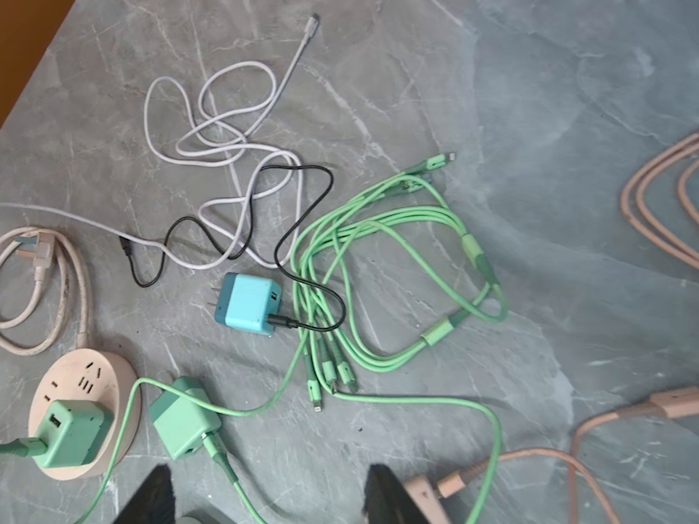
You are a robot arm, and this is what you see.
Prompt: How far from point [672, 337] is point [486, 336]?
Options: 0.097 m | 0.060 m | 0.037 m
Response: 0.097 m

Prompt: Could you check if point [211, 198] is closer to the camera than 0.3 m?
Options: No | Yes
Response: No

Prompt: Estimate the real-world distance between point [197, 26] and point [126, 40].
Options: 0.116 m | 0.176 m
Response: 0.116 m

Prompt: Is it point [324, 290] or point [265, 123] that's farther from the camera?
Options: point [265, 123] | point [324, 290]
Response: point [265, 123]

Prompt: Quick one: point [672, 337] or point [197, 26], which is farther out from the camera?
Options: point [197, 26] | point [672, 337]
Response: point [197, 26]

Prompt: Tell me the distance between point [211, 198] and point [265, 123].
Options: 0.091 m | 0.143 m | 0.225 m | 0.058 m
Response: 0.091 m

